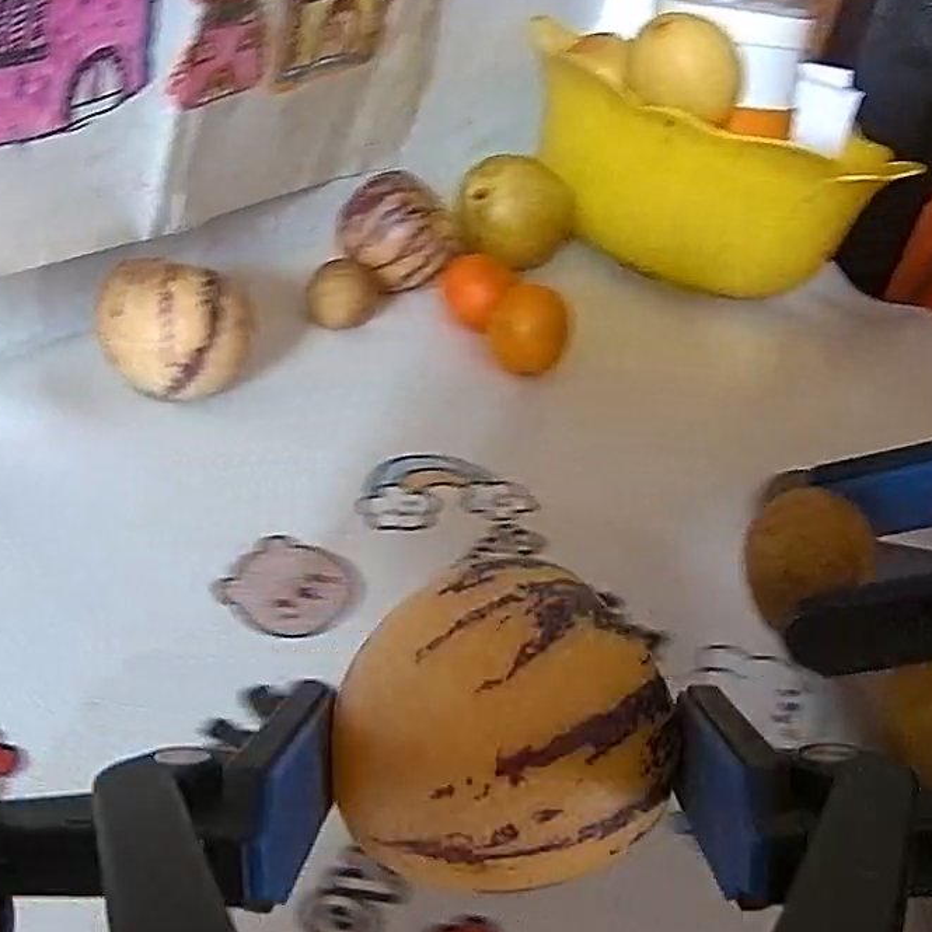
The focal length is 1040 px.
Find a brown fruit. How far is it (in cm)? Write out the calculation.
Pixel: (397, 230)
Opposite edges: (355, 189), (437, 271)
Size in the image = √((437 - 355)² + (271 - 189)²) = 116 px
Actual size ≈ 4.8 cm
Distance = focal length × actual size / size in the image = 1040 × 4.8 / 116 = 43.0 cm
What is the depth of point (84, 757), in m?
0.20
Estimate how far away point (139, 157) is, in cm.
31.0
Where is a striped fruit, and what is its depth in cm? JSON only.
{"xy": [506, 716], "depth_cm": 13.2}
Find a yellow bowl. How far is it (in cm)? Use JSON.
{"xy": [693, 205], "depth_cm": 48.1}
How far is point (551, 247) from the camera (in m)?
0.49
